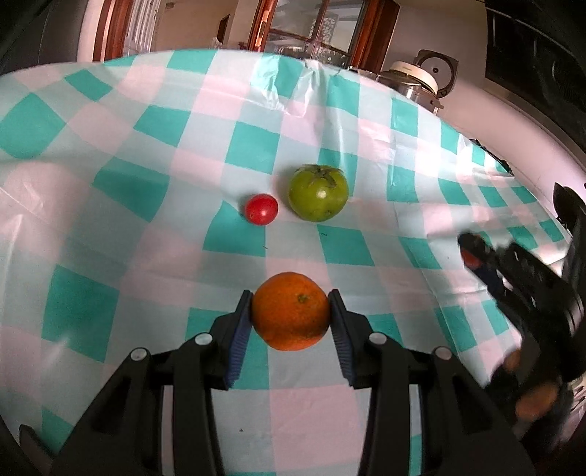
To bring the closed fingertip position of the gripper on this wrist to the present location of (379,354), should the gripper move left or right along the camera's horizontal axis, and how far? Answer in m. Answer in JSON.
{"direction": "right", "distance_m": 0.031}

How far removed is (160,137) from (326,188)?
0.594 feet

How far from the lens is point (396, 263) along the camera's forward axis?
0.759 ft

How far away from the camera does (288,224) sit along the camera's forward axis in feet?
0.77

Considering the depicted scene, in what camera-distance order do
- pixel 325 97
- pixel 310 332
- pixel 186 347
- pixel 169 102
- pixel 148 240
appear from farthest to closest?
pixel 325 97 > pixel 169 102 > pixel 148 240 > pixel 310 332 > pixel 186 347

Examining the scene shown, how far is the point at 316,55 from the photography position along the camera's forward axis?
1.03 metres

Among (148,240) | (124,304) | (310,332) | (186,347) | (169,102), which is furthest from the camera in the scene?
(169,102)

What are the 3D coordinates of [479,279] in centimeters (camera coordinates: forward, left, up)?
(17.2, -19.5, -3.9)

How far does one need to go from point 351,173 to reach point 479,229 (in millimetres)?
232

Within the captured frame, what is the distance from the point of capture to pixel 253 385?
0.379 feet

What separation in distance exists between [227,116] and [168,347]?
0.791ft

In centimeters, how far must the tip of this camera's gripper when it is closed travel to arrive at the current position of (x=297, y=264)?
6.9

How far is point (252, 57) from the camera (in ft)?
0.67

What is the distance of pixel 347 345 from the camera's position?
0.259 feet

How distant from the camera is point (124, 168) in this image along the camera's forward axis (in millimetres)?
128

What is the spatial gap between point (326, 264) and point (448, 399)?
0.546 feet

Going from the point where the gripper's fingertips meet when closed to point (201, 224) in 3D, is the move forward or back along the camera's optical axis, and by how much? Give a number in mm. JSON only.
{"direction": "forward", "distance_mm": 60}

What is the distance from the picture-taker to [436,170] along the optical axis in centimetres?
31.5

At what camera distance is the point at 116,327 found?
0.11 metres

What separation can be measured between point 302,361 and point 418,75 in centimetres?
103.4

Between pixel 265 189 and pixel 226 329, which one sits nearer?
pixel 226 329

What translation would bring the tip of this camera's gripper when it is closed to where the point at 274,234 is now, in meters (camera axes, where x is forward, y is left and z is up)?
(0.089, 0.016, 0.042)

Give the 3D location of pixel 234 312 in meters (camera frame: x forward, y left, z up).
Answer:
(0.097, 0.026, -0.032)

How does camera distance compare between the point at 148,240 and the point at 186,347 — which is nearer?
the point at 186,347

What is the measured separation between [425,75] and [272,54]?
0.84m

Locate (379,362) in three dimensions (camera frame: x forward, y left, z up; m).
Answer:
(0.066, -0.031, -0.042)
